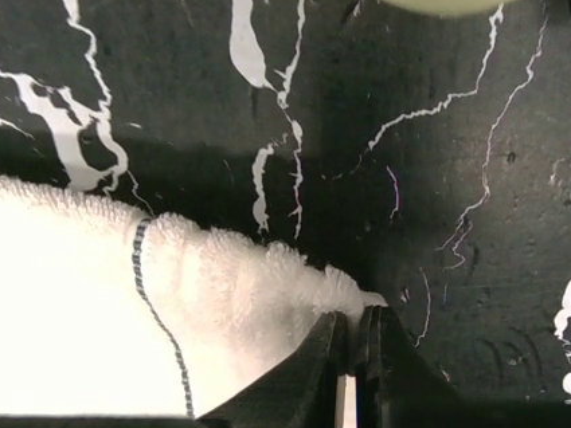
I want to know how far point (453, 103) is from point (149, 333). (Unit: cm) 12.2 cm
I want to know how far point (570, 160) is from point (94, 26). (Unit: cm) 13.0 cm
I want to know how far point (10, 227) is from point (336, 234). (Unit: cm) 9.8 cm
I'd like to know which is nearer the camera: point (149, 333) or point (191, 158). Point (191, 158)
